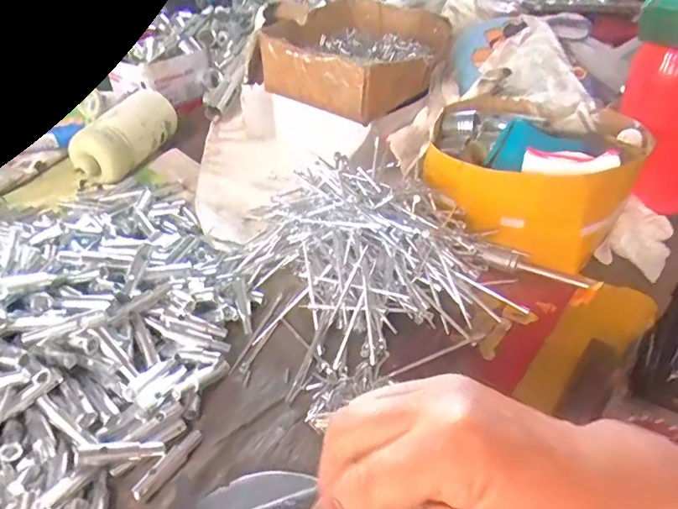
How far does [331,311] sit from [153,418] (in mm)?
146

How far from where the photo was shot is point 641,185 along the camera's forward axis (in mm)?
713

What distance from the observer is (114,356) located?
1.140 feet

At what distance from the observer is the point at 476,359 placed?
369mm

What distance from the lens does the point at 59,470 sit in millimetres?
307

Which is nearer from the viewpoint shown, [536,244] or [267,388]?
[267,388]

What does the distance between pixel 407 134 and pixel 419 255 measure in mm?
174

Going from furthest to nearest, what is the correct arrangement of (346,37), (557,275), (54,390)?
(346,37), (557,275), (54,390)

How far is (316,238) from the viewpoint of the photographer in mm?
428

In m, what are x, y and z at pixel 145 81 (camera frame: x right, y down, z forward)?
(-0.270, -0.241, 0.704)

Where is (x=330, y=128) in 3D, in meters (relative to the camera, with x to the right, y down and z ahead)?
(-0.011, -0.151, 0.605)

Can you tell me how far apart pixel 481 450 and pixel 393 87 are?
37.7 cm

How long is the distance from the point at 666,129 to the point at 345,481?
0.58 m

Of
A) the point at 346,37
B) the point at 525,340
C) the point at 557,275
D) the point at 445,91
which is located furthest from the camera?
the point at 346,37

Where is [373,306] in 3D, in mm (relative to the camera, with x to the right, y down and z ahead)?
(27, 39, 384)

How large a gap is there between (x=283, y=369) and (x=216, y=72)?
0.54m

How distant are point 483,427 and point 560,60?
1.356 ft

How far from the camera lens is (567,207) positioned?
39.6 cm

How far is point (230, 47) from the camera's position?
78.1 cm

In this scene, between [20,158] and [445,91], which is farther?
[20,158]

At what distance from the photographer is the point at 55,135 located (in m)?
0.63

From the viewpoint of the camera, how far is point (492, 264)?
0.45 metres

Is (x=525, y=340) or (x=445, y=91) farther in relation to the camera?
(x=445, y=91)
